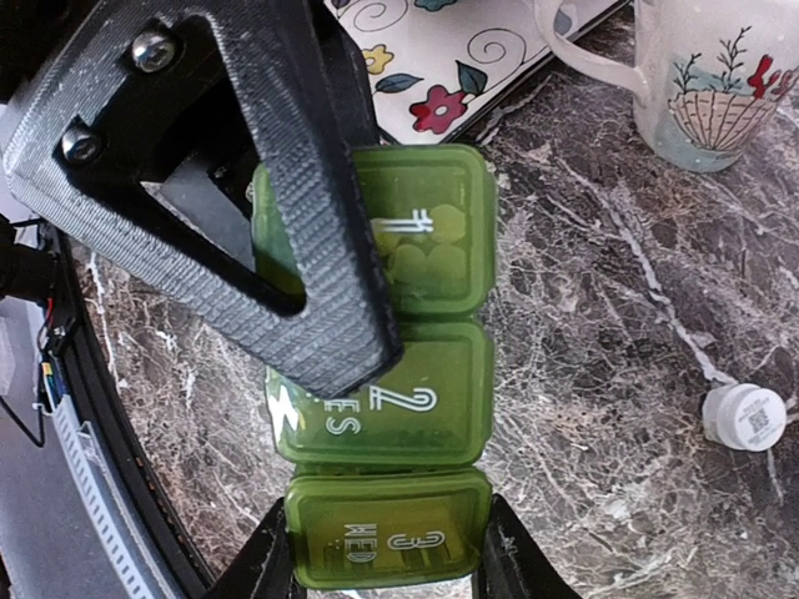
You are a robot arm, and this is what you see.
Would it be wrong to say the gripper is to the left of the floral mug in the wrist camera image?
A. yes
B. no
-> B
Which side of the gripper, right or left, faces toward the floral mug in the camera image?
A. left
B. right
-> B
